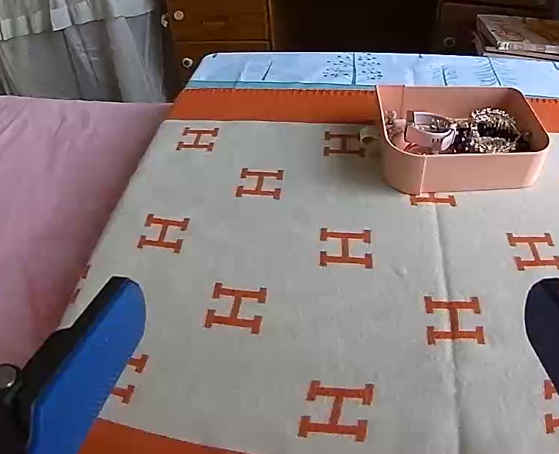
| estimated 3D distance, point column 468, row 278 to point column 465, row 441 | 14.3 cm. |
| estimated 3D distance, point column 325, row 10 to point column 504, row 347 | 140.9 cm. |
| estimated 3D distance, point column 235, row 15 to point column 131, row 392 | 120.1 cm. |
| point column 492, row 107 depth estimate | 48.5 cm. |
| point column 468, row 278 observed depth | 35.6 cm. |
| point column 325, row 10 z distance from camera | 143.6 cm. |
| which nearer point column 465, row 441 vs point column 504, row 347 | Point column 465, row 441. |
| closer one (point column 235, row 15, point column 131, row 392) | Point column 131, row 392. |
